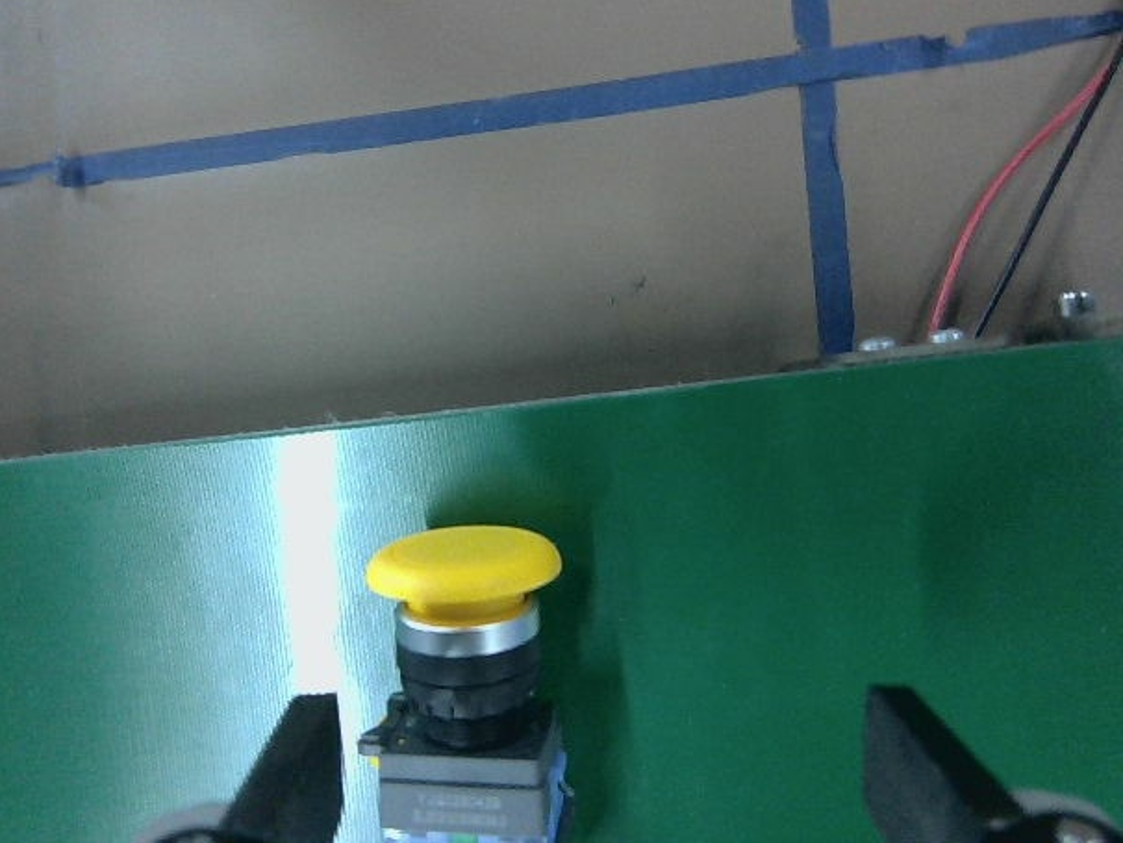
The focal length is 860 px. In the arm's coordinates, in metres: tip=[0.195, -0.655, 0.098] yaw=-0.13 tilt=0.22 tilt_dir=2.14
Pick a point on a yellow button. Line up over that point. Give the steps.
Yellow button: pixel (466, 575)
Where the gripper would land: (608, 667)
Offset right in the picture: about -0.026 m
Offset up in the picture: about 0.024 m
Picture right, in the arm's axes = (cos(yaw), sin(yaw)) = (cos(-0.13), sin(-0.13)) = (0.992, -0.130)
Picture up, in the arm's axes = (-sin(yaw), cos(yaw)) = (0.130, 0.992)
Move = offset right * picture right + offset up * picture up = -0.026 * (0.992, -0.130) + 0.024 * (0.130, 0.992) = (-0.023, 0.027) m
Goal = tip + move = (0.195, -0.655) + (-0.023, 0.027) = (0.172, -0.628) m
Distance to move = sqrt((-0.023)^2 + 0.027^2) = 0.035 m
Lined up before the move (within 0.02 m)? 0.035 >= 0.02, so no
